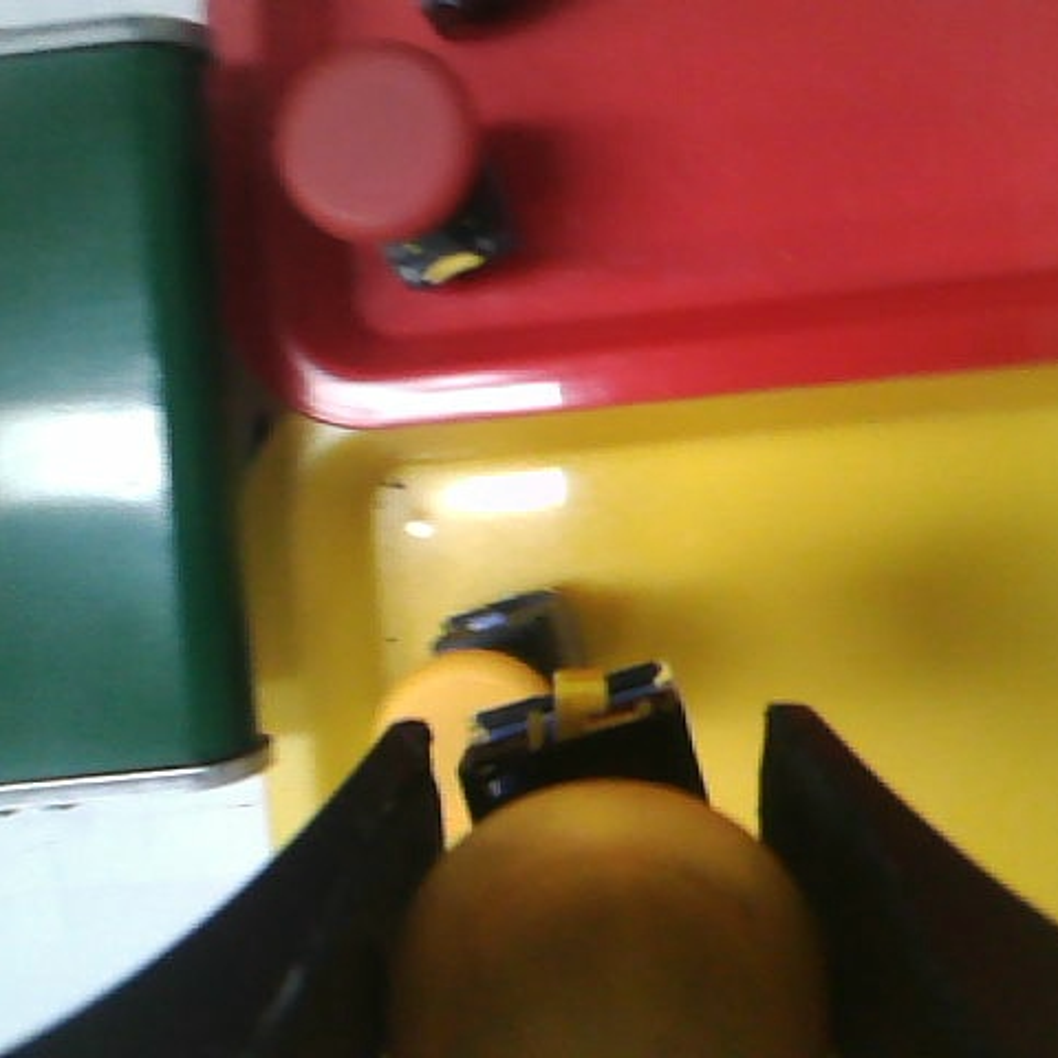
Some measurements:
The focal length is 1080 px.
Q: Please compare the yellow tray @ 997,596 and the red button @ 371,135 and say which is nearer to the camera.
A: The closer one is the red button.
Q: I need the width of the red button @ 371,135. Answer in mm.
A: 40 mm
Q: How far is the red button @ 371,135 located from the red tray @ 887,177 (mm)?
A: Roughly 130 mm.
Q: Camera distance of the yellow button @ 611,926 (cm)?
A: That's 8.6 cm.
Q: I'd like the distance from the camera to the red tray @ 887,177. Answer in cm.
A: Roughly 27.0 cm.
